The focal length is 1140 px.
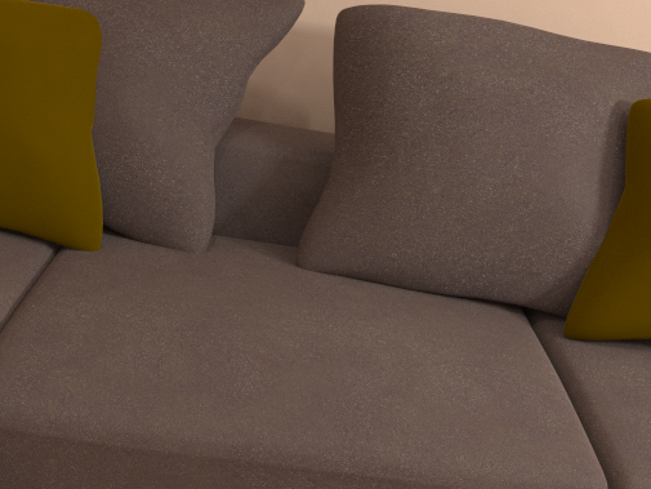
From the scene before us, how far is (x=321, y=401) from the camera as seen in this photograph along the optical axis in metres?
1.80

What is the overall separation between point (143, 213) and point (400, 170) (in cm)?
54

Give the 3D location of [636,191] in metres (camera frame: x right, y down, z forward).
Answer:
(0.64, -0.11, 2.32)

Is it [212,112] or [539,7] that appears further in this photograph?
[539,7]

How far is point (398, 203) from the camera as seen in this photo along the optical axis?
7.76 feet

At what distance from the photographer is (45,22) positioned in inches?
94.8

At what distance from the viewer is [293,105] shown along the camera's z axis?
9.88 ft

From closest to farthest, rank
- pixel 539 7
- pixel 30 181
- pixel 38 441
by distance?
pixel 38 441
pixel 30 181
pixel 539 7

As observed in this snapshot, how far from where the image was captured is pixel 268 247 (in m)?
2.57

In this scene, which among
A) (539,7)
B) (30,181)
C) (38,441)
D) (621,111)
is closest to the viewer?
(38,441)

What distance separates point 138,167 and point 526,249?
82 cm

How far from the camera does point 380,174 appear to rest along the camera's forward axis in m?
2.39

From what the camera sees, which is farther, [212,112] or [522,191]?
[212,112]

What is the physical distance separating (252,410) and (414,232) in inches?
28.7

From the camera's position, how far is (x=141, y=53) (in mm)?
2447

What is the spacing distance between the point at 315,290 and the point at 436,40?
1.97 ft

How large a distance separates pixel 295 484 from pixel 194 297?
53 centimetres

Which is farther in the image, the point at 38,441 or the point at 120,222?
the point at 120,222

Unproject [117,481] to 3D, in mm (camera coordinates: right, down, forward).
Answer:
(-304, 349, 1704)

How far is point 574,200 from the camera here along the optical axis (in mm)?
2338

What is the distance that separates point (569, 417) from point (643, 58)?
101cm

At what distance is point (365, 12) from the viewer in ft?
8.21

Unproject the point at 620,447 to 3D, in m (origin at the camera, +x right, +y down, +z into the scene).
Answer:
(0.49, 0.33, 1.84)
